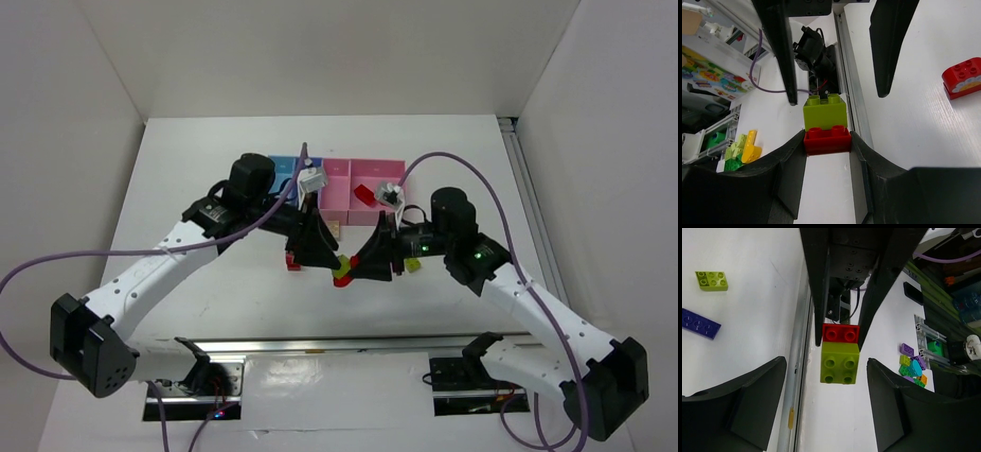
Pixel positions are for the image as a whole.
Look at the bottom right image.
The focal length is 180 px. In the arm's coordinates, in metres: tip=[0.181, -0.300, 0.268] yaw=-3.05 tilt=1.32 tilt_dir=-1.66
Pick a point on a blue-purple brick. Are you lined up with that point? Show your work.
Blue-purple brick: pixel (700, 322)
Going straight down, the gripper lands at: (823, 362)
Gap right in the picture ≈ -0.106 m
Gap up in the picture ≈ 0.106 m
Picture right, in the arm's axes = (cos(yaw), sin(yaw)) = (cos(-3.05), sin(-3.05)) = (-0.996, -0.091)
Picture up, in the arm's axes = (-sin(yaw), cos(yaw)) = (0.091, -0.996)
Move = gap right × picture right + gap up × picture up = -0.106 × (-0.996, -0.091) + 0.106 × (0.091, -0.996) = (0.115, -0.096) m
Target = tip + move = (0.181, -0.300) + (0.115, -0.096) = (0.296, -0.396) m
Distance to move = √(0.115² + (-0.096)²) = 0.150 m
Lined up (within 0.02 m)? 0.150 ≥ 0.02, so no
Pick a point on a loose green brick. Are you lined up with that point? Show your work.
Loose green brick: pixel (711, 280)
Going straight down, the gripper lands at: (823, 362)
Gap right in the picture ≈ -0.107 m
Gap up in the picture ≈ 0.189 m
Picture right, in the arm's axes = (cos(yaw), sin(yaw)) = (cos(-3.05), sin(-3.05)) = (-0.996, -0.091)
Picture up, in the arm's axes = (-sin(yaw), cos(yaw)) = (0.091, -0.996)
Move = gap right × picture right + gap up × picture up = -0.107 × (-0.996, -0.091) + 0.189 × (0.091, -0.996) = (0.124, -0.179) m
Target = tip + move = (0.181, -0.300) + (0.124, -0.179) = (0.305, -0.479) m
Distance to move = √(0.124² + (-0.179)²) = 0.218 m
Lined up (within 0.02 m)? 0.218 ≥ 0.02, so no
